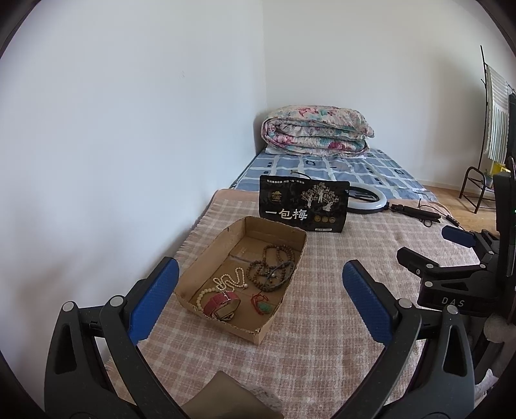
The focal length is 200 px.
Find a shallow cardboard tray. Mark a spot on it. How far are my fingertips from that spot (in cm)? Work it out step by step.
Where the fingertips would meet: at (258, 255), depth ≈ 13.1 cm
Shallow cardboard tray: at (292, 233), depth ≈ 44.2 cm
Forward = object depth − fingertip depth = 44.2 − 13.1 = 31.1 cm
Right of the fingertips ≈ 7.6 cm
Down from the fingertips ≈ 3.3 cm
Distance = √(forward² + right² + down²) = √(31.1² + 7.6² + 3.3²) = 32.2 cm
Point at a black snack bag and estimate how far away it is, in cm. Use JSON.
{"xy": [303, 206], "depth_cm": 51.2}
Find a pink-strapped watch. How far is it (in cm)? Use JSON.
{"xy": [223, 305], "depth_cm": 28.1}
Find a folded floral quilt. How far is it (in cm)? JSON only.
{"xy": [316, 132], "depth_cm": 116.9}
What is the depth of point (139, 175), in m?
0.346
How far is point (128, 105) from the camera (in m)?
0.281
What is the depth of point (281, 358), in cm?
23.9
